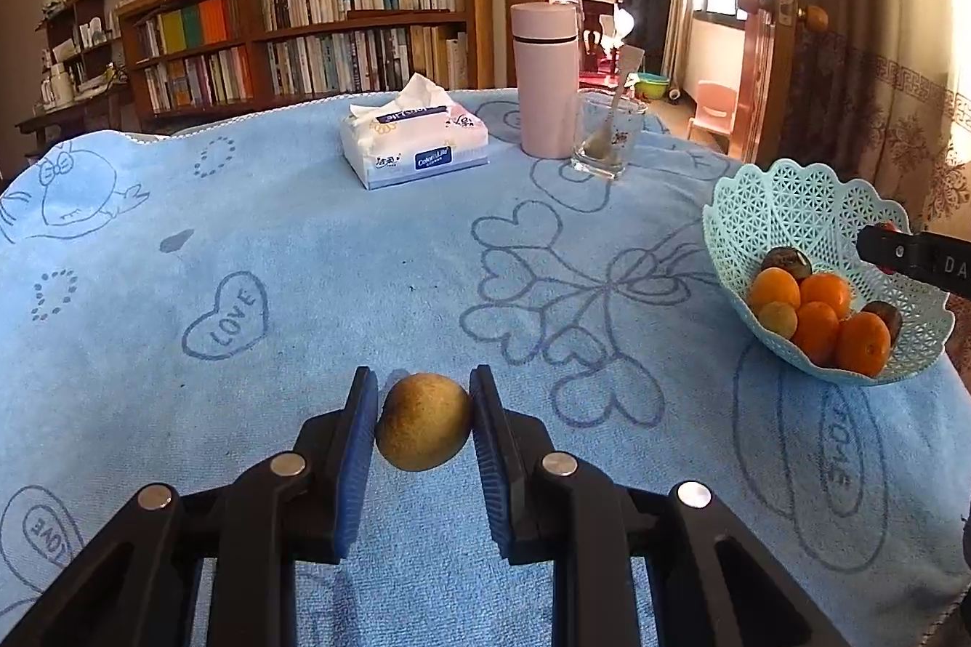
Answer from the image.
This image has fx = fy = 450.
Query: Going from the bottom of the image toward the top, which do you get to later: the small round yellow-brown fruit at (425,420) or the tissue pack at (421,134)?
Result: The tissue pack
Query: To slide the blue cloth at (150,312) to the horizontal centre of the photo, which way should it move, right or left?
Result: Right
Query: With +z pointing forward from the camera, does the tissue pack at (421,134) have the greater z coordinate compared with the small round yellow-brown fruit at (425,420)?
Result: Yes
Query: If this photo were rotated 180 degrees, which would then sit nearer the top edge, the tissue pack at (421,134) or the small round yellow-brown fruit at (425,420)?
Result: The small round yellow-brown fruit
